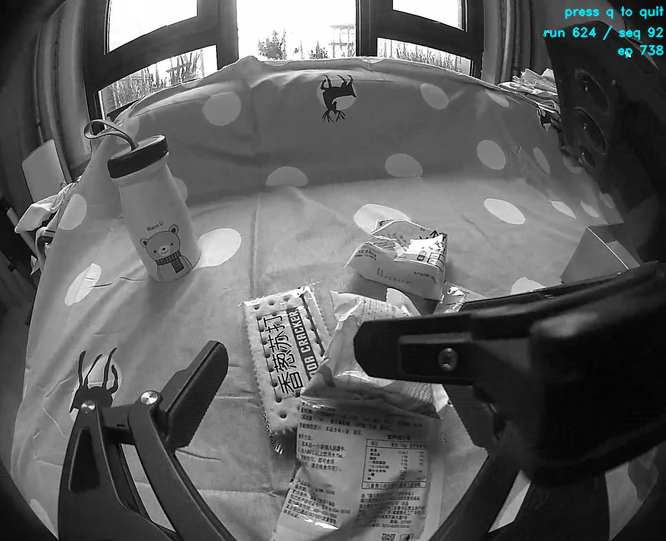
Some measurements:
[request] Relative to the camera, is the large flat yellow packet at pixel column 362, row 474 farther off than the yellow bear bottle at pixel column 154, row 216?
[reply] no
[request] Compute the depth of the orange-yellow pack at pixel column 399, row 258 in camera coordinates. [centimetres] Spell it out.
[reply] twenty centimetres
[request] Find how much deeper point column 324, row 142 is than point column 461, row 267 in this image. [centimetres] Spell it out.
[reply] sixteen centimetres
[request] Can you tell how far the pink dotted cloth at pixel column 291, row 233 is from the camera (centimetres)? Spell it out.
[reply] twenty-seven centimetres
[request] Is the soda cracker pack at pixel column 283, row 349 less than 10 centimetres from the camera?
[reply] no
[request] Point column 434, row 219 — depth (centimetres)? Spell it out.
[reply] twenty-nine centimetres
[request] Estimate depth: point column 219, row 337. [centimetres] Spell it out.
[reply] seventeen centimetres
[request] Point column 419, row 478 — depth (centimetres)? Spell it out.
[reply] ten centimetres
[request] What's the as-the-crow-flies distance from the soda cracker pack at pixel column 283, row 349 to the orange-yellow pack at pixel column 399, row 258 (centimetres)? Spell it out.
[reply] eleven centimetres
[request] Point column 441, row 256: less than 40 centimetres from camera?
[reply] yes
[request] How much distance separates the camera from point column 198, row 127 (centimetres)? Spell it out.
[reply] thirty-three centimetres
